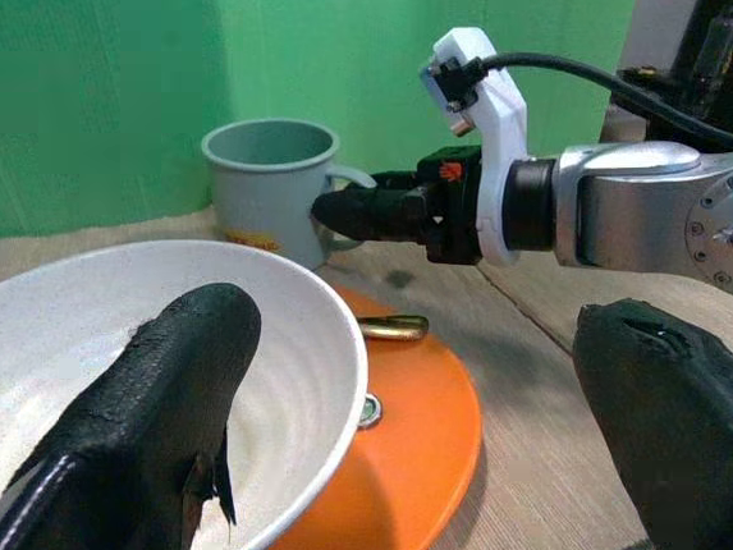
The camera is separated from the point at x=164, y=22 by 34.3 centimetres.
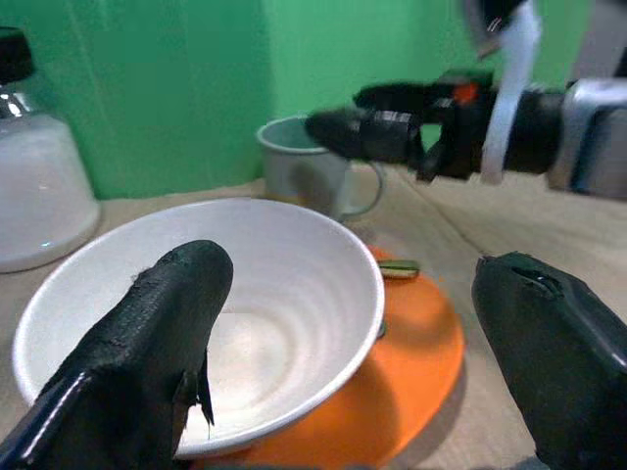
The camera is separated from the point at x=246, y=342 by 23.8 centimetres.
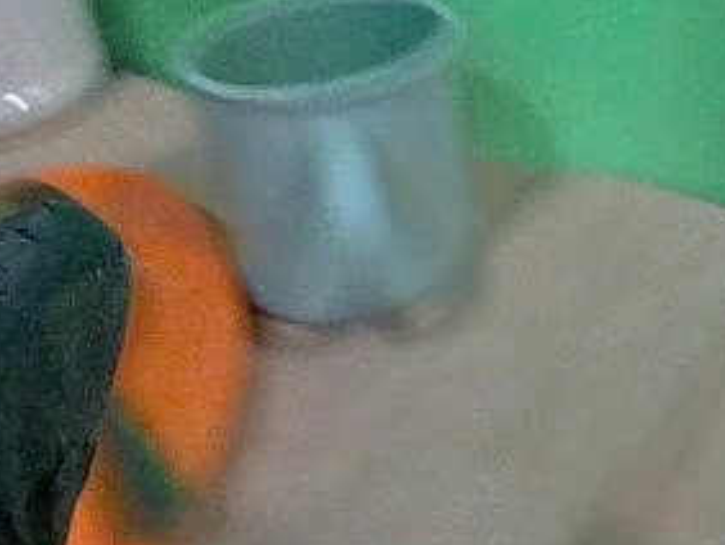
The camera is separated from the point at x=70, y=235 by 9.1 centimetres.
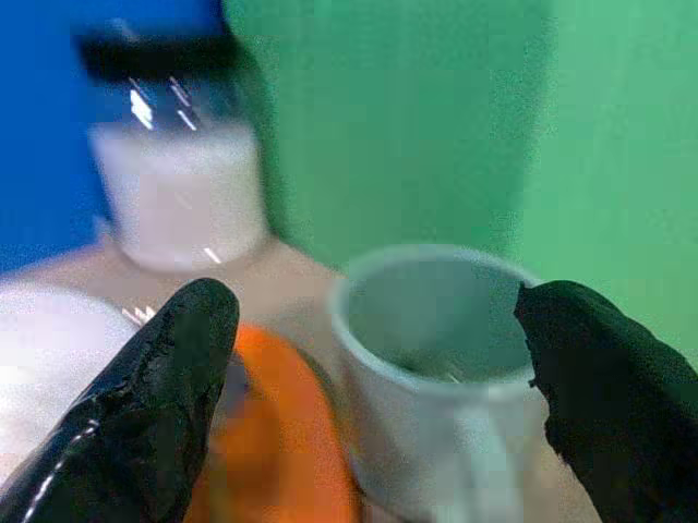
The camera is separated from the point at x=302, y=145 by 31.3 centimetres.
